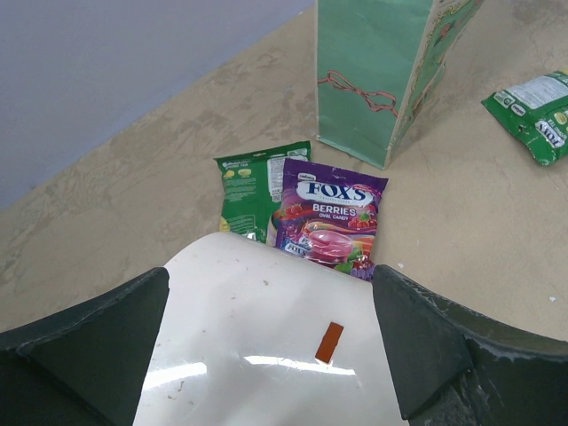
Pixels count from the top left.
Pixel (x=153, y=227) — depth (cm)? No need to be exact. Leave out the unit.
50

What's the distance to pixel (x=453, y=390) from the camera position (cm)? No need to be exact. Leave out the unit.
8

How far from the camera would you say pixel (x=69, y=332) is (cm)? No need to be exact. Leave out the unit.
8

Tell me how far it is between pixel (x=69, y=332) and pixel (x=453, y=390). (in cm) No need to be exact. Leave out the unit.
9

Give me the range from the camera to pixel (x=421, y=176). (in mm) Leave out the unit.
468

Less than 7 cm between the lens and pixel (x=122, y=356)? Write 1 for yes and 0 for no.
0

